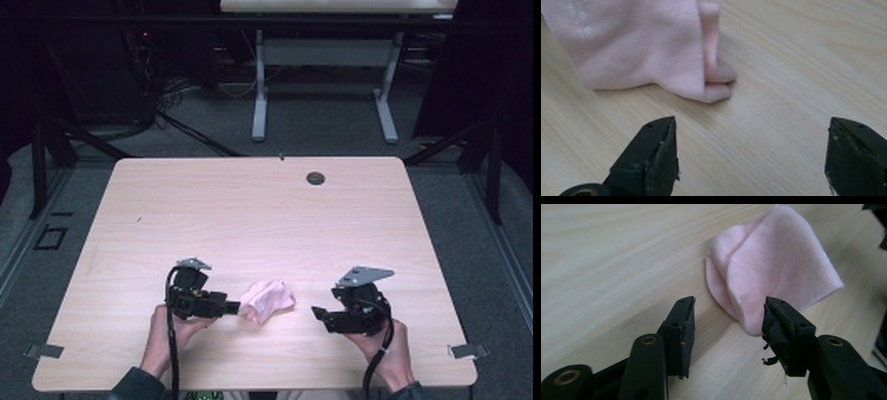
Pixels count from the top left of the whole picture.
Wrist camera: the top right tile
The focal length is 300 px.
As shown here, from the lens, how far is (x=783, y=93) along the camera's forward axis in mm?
188

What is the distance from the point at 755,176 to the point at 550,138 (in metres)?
0.130

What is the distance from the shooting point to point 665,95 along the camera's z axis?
0.197 meters

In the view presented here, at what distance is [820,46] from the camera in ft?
0.665

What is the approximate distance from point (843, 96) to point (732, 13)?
10.1 centimetres

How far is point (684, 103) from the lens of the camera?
193mm

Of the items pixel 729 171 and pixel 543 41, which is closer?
pixel 729 171

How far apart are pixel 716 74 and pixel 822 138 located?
0.072 metres

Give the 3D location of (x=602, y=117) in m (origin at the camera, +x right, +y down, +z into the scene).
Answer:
(-0.070, 0.013, 0.194)

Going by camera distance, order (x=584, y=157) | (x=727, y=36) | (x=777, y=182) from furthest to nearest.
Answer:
(x=727, y=36)
(x=584, y=157)
(x=777, y=182)

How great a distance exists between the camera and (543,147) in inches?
7.40

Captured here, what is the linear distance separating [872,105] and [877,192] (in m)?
0.121

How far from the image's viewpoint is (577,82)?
211 millimetres

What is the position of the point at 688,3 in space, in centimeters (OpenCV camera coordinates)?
(-1.3, -4.9, 16.3)

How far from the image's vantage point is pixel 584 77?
19.0cm

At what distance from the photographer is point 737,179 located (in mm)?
163

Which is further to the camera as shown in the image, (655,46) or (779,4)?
(779,4)
